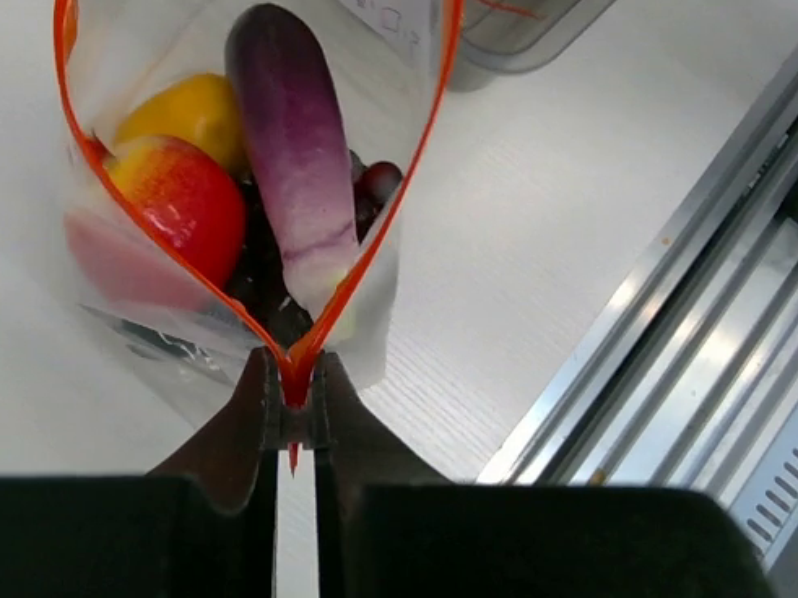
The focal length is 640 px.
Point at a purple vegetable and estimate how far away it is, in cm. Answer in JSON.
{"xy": [280, 75], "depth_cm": 24.9}
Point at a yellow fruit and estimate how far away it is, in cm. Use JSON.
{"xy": [197, 109], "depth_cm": 28.5}
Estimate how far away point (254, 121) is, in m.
0.253
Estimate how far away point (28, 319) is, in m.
0.372
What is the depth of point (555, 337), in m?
0.395
